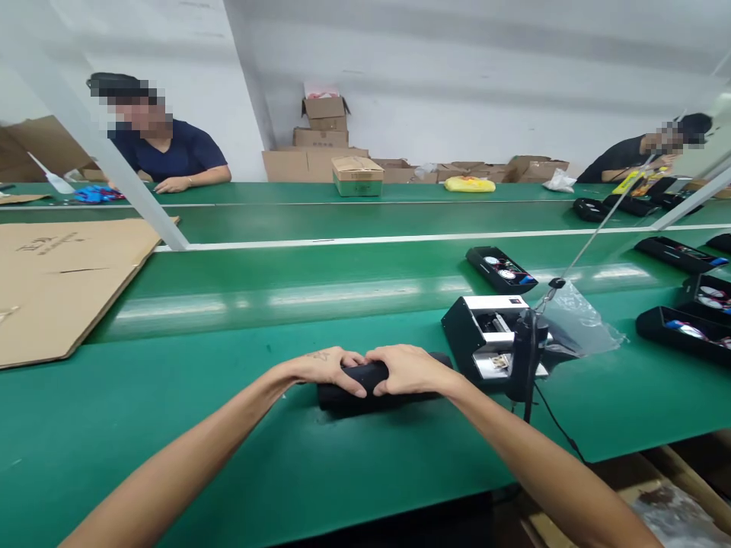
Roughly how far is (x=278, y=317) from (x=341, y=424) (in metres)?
0.310

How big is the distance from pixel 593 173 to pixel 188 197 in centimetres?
281.6

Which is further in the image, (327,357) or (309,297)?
(309,297)

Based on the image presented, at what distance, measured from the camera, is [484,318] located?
48.1 cm

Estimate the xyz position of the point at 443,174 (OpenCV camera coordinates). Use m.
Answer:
(0.894, -1.508, 2.689)

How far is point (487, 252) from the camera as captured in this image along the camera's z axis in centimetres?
80.0

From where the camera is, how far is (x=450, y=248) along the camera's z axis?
0.825m

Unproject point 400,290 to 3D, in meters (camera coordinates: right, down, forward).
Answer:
(0.097, 0.062, 0.663)

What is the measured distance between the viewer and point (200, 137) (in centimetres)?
123.1

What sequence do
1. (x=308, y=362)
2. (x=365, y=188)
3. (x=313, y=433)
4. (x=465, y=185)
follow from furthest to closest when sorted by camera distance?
(x=465, y=185) → (x=365, y=188) → (x=313, y=433) → (x=308, y=362)

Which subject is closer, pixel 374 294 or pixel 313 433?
pixel 313 433

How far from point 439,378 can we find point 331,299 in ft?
1.249

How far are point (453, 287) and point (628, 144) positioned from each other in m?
2.360

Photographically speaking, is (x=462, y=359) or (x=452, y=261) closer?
(x=462, y=359)

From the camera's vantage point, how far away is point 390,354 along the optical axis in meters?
0.353

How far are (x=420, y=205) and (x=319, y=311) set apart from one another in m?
0.928

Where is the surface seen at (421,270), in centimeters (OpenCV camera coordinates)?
(17.6, -1.4, 73.8)

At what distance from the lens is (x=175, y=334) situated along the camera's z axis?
0.529m

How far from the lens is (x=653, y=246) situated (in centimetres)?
88.7

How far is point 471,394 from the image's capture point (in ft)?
0.975

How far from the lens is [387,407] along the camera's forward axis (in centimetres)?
42.2

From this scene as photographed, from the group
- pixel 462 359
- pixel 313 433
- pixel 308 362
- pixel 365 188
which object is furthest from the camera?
pixel 365 188

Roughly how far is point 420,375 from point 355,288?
38.3 cm
